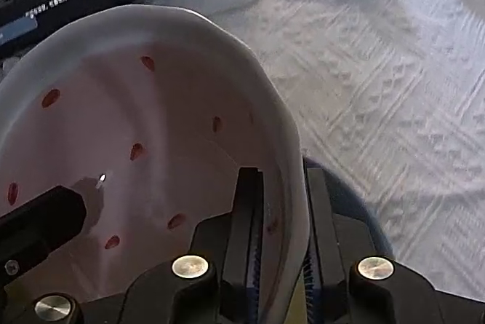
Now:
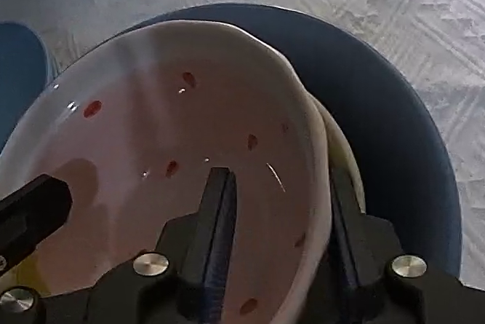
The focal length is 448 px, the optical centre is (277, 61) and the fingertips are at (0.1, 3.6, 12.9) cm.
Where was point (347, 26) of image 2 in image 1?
[337, 139]
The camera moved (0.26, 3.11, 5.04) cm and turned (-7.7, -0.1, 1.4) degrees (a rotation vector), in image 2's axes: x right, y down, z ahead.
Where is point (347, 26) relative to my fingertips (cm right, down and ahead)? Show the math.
Match in image 1: (337, 139)
Lens distortion: small
Without the rotation = (337, 139) rotated by (7.7, 0.1, -1.4) degrees = (338, 77)
Shift in y = 77 - 26 = 51 px
Pixels from centre = 77 - 61 = 16 px
Depth = (focal length · move down - pixels from centre · move ahead) / shift = (448 · 3.11 - 16 · 5.04) / 51 = (1393.28 - 80.64) / 51 = 1312.64 / 51 = 25.7 cm
Right of the camera = (x - centre x) · depth / focal length = (347 - 277) · 25.7 / 448 = 4.0 cm
Down from the camera = (y - centre y) · depth / focal length = (26 - 61) · 25.7 / 448 = -2.0 cm
Offset = (right, down, depth) - fingertips = (4.0, -2.0, 25.7) - (0.1, 3.6, 12.9) = (3.9, -5.6, 12.8) cm
Is that point where the fingertips would close? no
